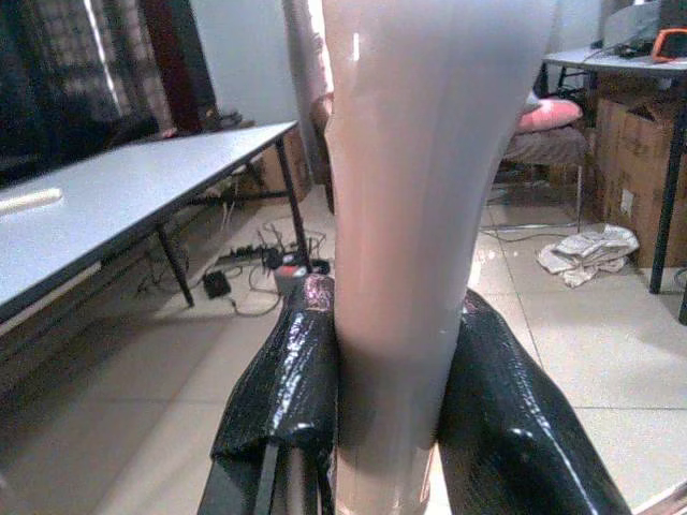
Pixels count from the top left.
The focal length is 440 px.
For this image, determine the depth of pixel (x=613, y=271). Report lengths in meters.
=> 1.398 meters
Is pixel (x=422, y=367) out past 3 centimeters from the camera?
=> yes
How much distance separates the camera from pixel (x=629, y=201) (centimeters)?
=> 145.1 centimeters
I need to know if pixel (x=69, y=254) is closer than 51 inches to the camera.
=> yes
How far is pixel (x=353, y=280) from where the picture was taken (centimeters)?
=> 6.2 centimeters
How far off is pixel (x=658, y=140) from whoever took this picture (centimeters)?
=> 126.2 centimeters
